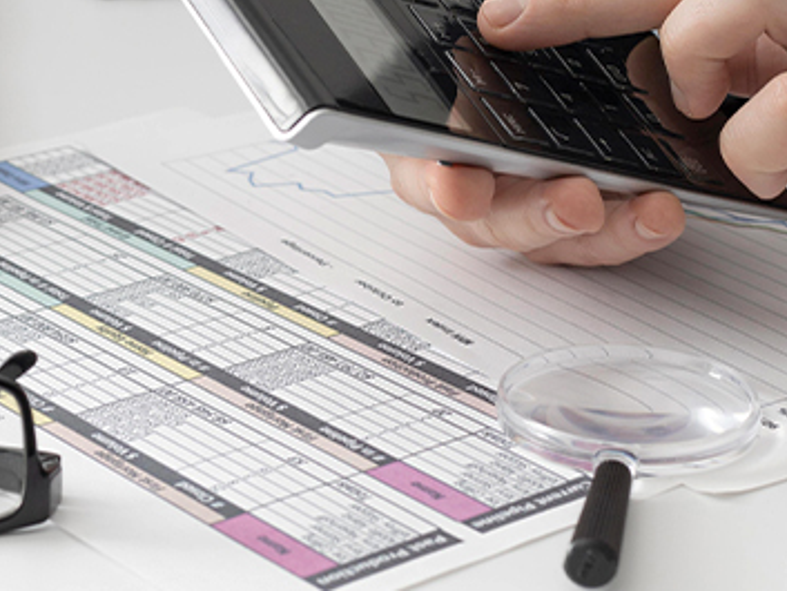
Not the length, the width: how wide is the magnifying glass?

61 mm.

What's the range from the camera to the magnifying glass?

682 mm.

